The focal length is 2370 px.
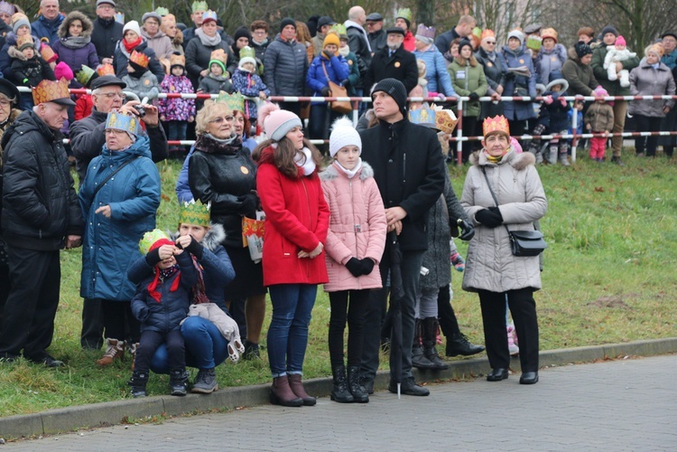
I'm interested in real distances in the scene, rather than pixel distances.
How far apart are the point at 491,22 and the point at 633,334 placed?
51.5m

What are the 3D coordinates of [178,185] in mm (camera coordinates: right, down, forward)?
(-1317, -330, 19469)

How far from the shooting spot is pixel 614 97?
144 feet

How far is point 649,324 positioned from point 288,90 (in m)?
11.6

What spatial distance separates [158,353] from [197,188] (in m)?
2.09

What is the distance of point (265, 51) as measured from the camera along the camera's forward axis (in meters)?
36.2

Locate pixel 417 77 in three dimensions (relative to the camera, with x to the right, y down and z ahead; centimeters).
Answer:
(118, -222, 3534)

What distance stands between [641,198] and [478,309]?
14178mm

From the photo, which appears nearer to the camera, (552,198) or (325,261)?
(325,261)

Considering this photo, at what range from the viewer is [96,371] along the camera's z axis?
1820 cm

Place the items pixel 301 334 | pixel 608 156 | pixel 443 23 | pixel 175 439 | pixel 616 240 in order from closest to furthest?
pixel 175 439 → pixel 301 334 → pixel 616 240 → pixel 608 156 → pixel 443 23

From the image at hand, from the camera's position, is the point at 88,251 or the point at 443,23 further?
the point at 443,23

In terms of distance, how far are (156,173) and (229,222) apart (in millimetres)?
781

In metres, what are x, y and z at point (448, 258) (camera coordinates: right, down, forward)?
(0.96, 0.28, 20.69)

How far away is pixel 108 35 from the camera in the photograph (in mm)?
33312

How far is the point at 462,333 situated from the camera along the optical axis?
23203 mm

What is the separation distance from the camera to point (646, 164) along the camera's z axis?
147 ft

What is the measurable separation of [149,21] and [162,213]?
6.58 metres

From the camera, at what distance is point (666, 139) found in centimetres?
4687

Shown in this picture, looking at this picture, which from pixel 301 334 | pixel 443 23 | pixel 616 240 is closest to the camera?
pixel 301 334

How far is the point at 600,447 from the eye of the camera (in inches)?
603

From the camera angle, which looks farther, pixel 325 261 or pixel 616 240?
pixel 616 240

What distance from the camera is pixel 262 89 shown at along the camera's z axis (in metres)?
33.8
